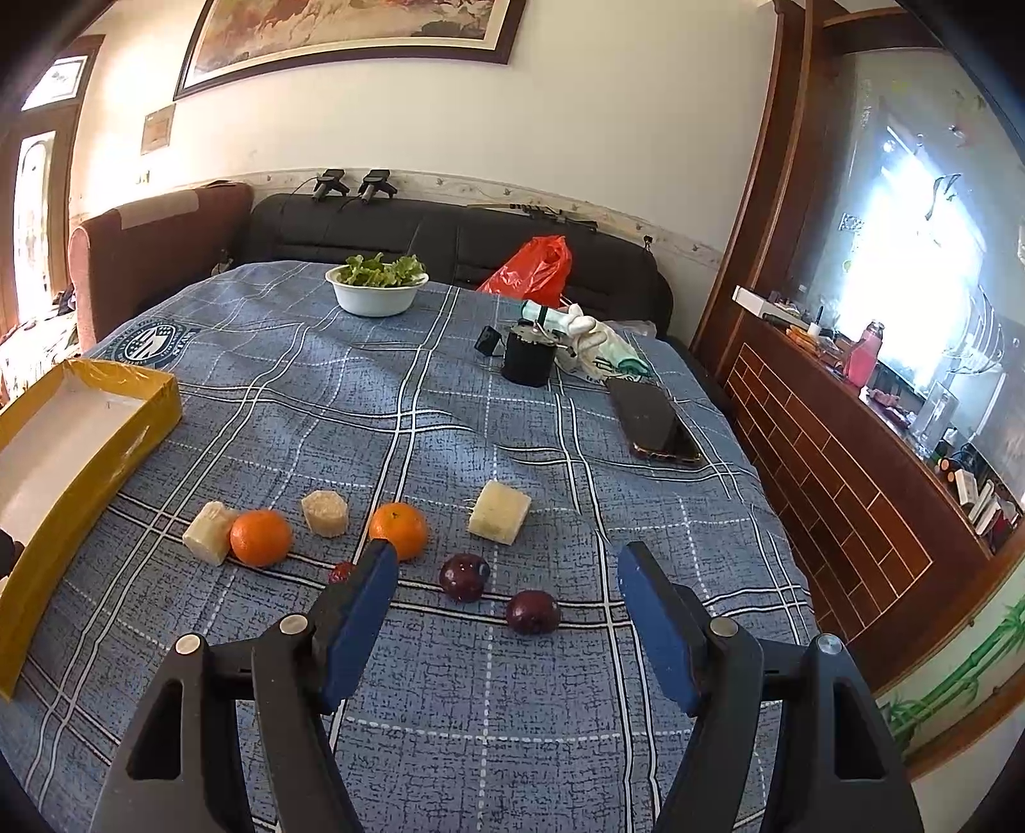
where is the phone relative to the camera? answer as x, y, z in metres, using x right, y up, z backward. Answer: (0.153, 0.007, -0.380)
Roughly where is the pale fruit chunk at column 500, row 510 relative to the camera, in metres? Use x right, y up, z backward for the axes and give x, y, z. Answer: (-0.004, -0.042, -0.242)
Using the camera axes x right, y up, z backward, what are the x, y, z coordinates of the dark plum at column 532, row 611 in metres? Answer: (0.014, -0.090, -0.197)
